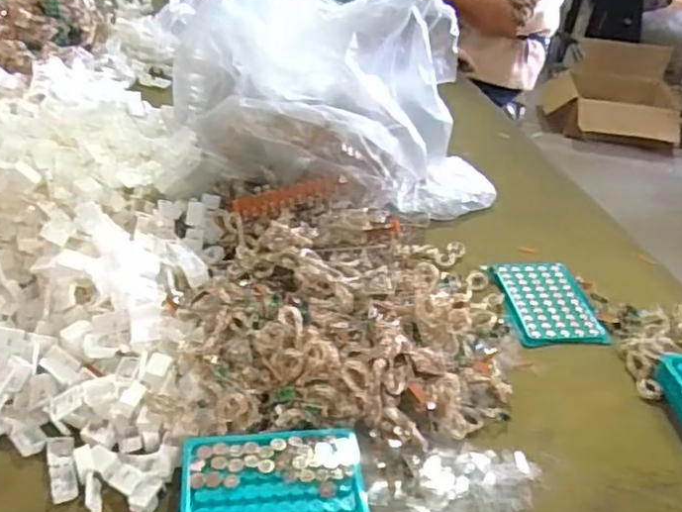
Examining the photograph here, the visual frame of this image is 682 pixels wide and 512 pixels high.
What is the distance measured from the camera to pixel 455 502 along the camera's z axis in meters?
0.508

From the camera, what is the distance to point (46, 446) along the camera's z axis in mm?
502

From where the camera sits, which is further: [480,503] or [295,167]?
[295,167]

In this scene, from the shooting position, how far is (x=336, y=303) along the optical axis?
1.856 ft

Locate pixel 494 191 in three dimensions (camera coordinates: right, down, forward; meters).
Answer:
(0.198, -0.083, 0.843)

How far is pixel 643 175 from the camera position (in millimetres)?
2209

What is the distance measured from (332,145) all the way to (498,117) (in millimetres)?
478

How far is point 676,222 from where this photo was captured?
2086mm

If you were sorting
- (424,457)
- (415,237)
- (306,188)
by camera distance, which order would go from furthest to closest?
1. (415,237)
2. (306,188)
3. (424,457)

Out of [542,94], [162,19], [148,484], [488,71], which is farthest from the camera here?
[542,94]

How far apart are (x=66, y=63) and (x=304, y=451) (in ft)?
2.273

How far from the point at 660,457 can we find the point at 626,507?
0.068 metres

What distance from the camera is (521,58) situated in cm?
158.5

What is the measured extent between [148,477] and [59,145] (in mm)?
336

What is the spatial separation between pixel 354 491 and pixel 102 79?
717 mm

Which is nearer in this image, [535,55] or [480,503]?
[480,503]

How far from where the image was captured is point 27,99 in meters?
0.853

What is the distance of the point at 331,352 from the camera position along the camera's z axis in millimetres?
509

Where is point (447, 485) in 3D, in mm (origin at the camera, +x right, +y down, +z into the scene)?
(85, 183, 519)

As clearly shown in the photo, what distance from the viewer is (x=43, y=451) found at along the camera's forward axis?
0.498 meters

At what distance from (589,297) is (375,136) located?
0.286 meters

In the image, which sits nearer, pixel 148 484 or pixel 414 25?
pixel 148 484

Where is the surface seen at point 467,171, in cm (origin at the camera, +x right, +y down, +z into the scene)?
(16.6, -11.1, 85.5)
